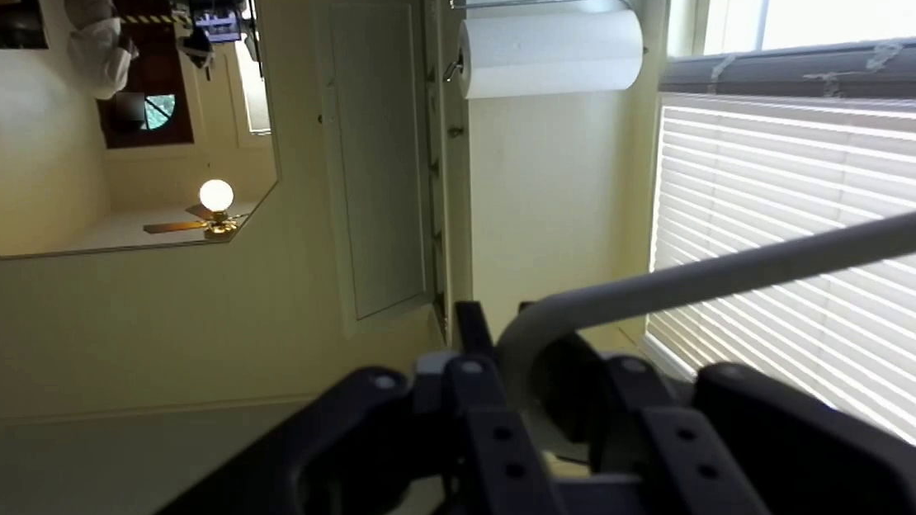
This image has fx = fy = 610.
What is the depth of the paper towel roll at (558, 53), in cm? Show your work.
Actual size: about 30.4 cm
Endpoints: (462, 59), (642, 48)
Apparent size = sqrt((642 - 462)^2 + (59 - 48)^2) = 180 px
Distance = focal length * actual size / apparent size = 610 * 30.4 / 180 = 103.0 cm
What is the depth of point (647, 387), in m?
0.119
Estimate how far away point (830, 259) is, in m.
0.144
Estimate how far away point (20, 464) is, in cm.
223.6
